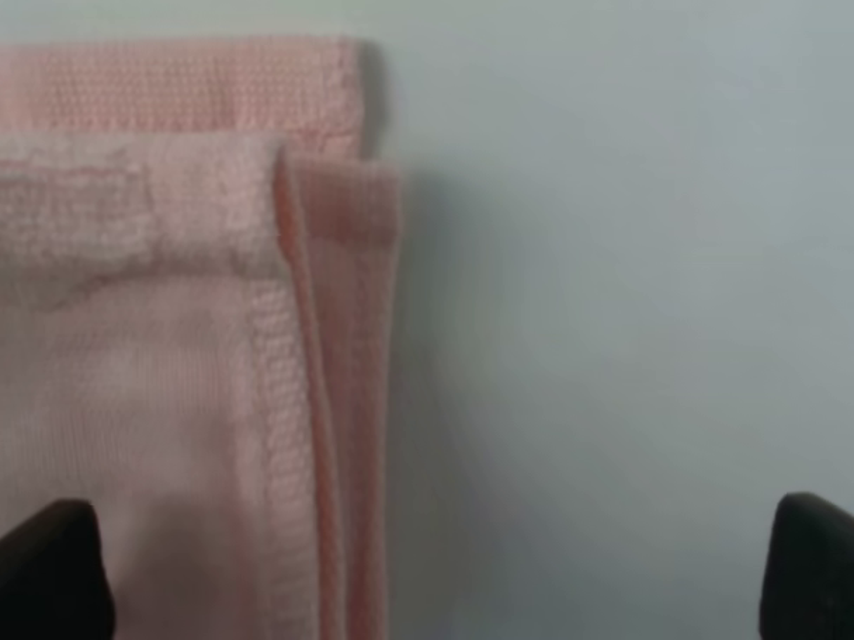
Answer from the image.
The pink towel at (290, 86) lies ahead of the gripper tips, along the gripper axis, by 1.9 inches.
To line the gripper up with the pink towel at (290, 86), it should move 0.9 inches to the left and 2.1 inches up.
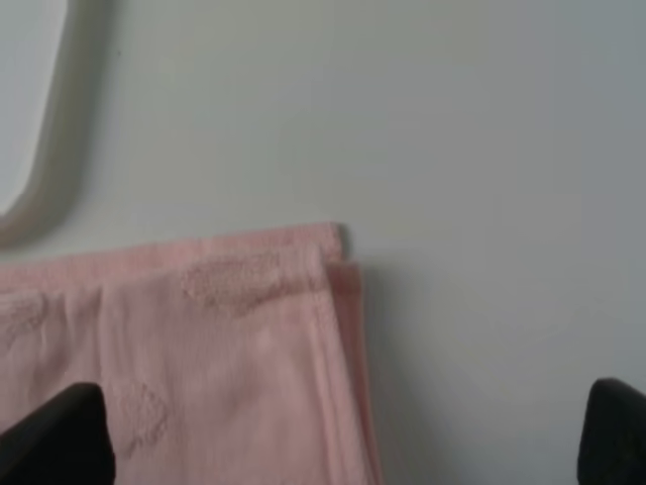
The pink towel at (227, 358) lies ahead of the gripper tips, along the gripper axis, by 3.6 inches.
